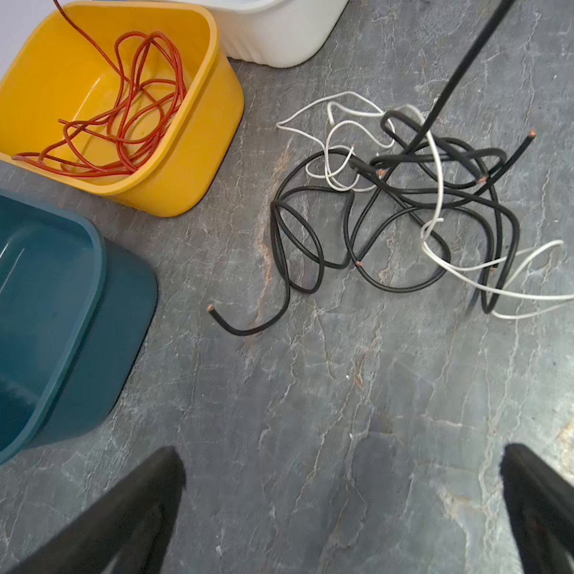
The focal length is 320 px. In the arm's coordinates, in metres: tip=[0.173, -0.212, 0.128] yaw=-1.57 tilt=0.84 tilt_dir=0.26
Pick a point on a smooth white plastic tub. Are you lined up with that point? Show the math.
Smooth white plastic tub: pixel (273, 32)
Going straight down, the gripper lands at: (384, 434)
Offset right in the picture: about -0.067 m
Offset up in the picture: about 0.283 m
Picture right, in the arm's axes = (cos(yaw), sin(yaw)) = (cos(-1.57), sin(-1.57)) = (0.001, -1.000)
Picture up, in the arm's axes = (-sin(yaw), cos(yaw)) = (1.000, 0.001)
Move = offset right * picture right + offset up * picture up = -0.067 * (0.001, -1.000) + 0.283 * (1.000, 0.001) = (0.283, 0.067) m
New position = tip + move = (0.173, -0.212) + (0.283, 0.067) = (0.456, -0.145) m
Length of the move = sqrt(0.283^2 + 0.067^2) = 0.291 m
Lined up (within 0.02 m)? 0.291 >= 0.02, so no
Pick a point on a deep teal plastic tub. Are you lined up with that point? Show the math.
Deep teal plastic tub: pixel (11, 307)
Going straight down, the gripper lands at: (384, 434)
Offset right in the picture: about -0.363 m
Offset up in the picture: about 0.103 m
Picture right, in the arm's axes = (cos(yaw), sin(yaw)) = (cos(-1.57), sin(-1.57)) = (0.001, -1.000)
Picture up, in the arm's axes = (-sin(yaw), cos(yaw)) = (1.000, 0.001)
Move = offset right * picture right + offset up * picture up = -0.363 * (0.001, -1.000) + 0.103 * (1.000, 0.001) = (0.103, 0.363) m
New position = tip + move = (0.173, -0.212) + (0.103, 0.363) = (0.276, 0.151) m
Length of the move = sqrt(0.103^2 + 0.363^2) = 0.377 m
Lined up (within 0.02 m)? 0.377 >= 0.02, so no
